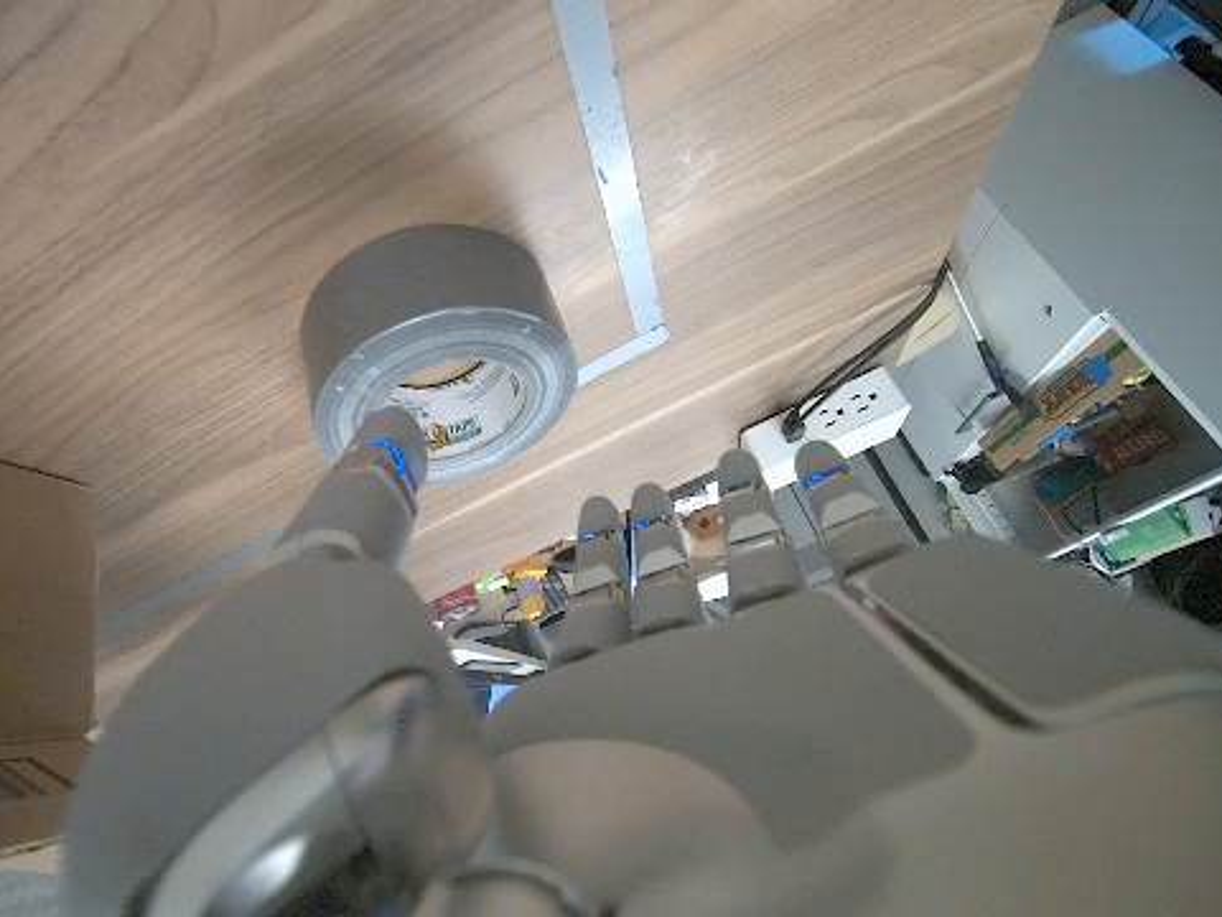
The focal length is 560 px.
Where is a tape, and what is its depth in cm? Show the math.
Location: (439, 350)
Opposite edges: (307, 372), (566, 335)
Size in pixels = √((566 - 307)² + (372 - 335)²) = 262 px
Physical size ≈ 12.2 cm
Depth = focal length × physical size / size in pixels = 560 × 12.2 / 262 = 26.1 cm
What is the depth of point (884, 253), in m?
0.39
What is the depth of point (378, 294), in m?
0.24
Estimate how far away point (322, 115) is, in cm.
20.8
